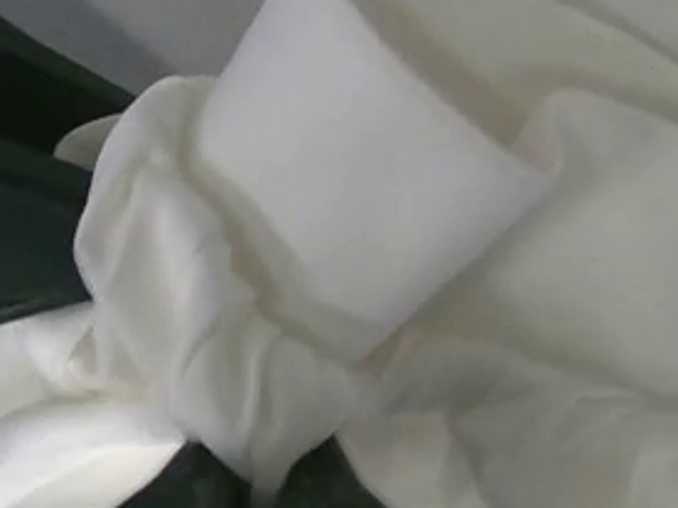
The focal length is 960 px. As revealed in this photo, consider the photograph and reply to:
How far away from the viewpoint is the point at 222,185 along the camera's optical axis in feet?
0.459

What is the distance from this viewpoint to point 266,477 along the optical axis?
11.9 centimetres

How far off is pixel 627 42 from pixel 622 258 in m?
0.033

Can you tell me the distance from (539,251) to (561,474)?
0.038m

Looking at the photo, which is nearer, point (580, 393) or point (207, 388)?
point (207, 388)

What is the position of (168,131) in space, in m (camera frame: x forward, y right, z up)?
(0.143, -0.025, 0.018)

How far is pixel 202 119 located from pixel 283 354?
3.8cm

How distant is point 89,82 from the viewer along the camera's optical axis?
6.31 inches

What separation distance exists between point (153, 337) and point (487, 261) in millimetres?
54

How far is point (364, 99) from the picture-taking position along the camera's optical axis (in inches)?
5.19

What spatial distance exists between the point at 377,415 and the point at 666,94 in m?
0.065

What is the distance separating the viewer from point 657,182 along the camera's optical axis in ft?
0.480

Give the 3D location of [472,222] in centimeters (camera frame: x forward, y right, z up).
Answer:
(13.5, 1.8, 0.4)

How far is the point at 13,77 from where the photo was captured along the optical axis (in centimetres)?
15.5

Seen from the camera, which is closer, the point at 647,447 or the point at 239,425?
the point at 239,425

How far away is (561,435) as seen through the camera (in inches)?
6.27

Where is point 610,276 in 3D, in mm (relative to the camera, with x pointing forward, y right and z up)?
(153, 43, -4)

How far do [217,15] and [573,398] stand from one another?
9.3 cm

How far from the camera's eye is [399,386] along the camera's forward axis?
153 millimetres

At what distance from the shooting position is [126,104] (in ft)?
0.529
